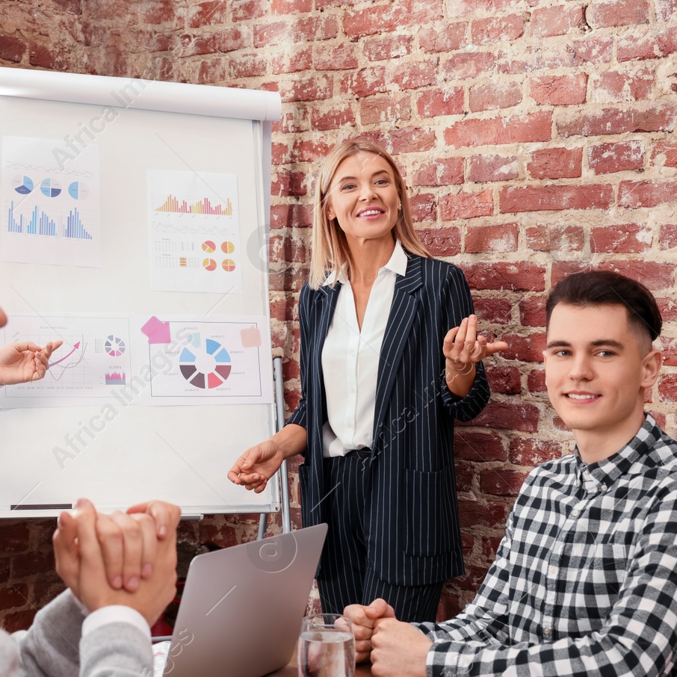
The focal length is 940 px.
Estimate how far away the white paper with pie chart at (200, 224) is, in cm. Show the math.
Endpoints: (194, 171), (194, 291)
True span ≈ 34.6 cm
Apparent span = 291 − 171 = 120 px
Distance from the camera = focal length × true span ÷ apparent span = 940 × 34.6 ÷ 120 = 271.0 cm
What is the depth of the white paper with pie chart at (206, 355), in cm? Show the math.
Endpoints: (148, 361), (269, 361)
True span ≈ 34.7 cm
Apparent span = 269 − 148 = 121 px
Distance from the camera = focal length × true span ÷ apparent span = 940 × 34.7 ÷ 121 = 269.6 cm
